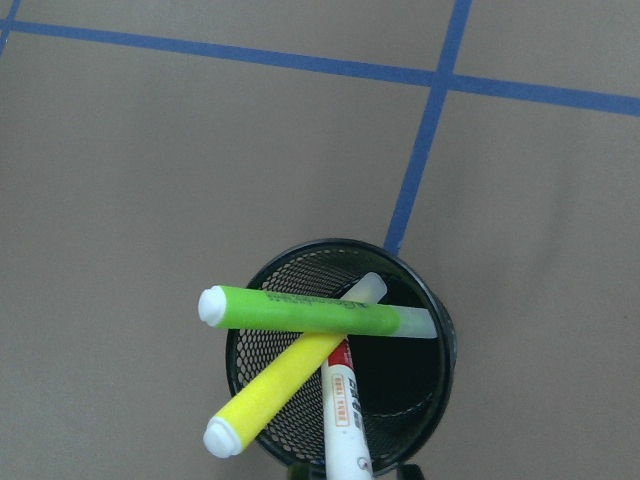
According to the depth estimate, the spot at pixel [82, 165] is 36.5 cm from the camera.
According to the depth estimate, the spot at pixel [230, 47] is 33.5 cm from the camera.
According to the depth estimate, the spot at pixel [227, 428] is 14.7 cm from the camera.
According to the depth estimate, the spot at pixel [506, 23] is 27.2 cm from the camera.
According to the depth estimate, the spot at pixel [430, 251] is 26.6 cm from the camera.
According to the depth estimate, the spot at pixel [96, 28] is 38.4 cm from the camera.
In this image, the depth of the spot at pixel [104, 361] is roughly 32.9 cm.
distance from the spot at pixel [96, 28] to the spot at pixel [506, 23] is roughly 31.9 cm
